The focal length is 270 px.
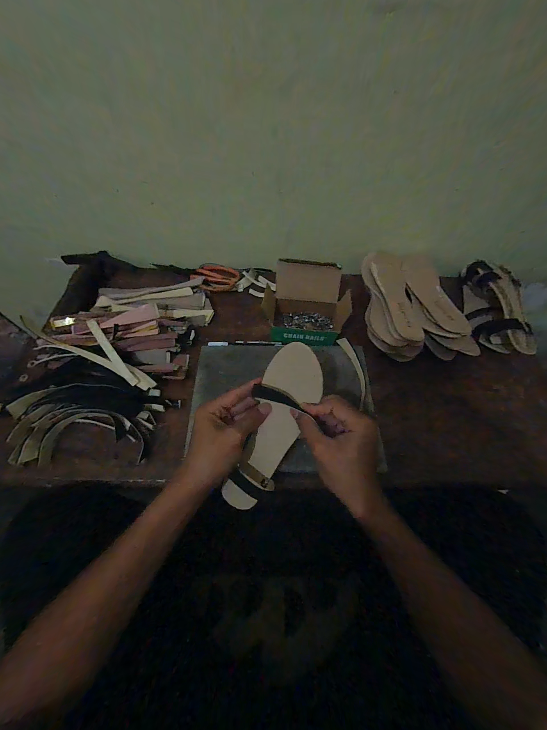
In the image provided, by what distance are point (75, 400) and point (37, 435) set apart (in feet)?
0.22

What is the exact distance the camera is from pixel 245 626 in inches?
18.39

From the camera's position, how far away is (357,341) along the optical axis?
541 mm

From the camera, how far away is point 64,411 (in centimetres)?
41.7

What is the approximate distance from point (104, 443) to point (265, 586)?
387 millimetres

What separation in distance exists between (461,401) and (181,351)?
0.51 m

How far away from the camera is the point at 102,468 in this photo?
400 millimetres

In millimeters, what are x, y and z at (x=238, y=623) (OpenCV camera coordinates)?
(-60, 444, 468)

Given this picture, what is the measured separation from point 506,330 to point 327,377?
0.33m

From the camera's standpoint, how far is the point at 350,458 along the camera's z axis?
0.985 feet

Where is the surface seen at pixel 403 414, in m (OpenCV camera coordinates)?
(0.220, 0.083, 0.460)

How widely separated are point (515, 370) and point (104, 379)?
70.8cm

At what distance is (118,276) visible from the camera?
58.7 centimetres

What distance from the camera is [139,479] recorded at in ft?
1.32

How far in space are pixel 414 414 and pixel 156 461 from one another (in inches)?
16.56

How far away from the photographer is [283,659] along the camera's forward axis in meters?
0.45

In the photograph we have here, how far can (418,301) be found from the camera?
0.51m

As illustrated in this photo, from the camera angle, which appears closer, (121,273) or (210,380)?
(210,380)

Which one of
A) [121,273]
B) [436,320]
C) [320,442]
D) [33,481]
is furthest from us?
[121,273]

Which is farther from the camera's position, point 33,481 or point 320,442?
point 33,481

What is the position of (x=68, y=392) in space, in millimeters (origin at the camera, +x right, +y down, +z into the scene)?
(-317, 42, 421)

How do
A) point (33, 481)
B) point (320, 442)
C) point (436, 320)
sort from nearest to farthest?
1. point (320, 442)
2. point (33, 481)
3. point (436, 320)

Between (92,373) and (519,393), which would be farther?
(519,393)
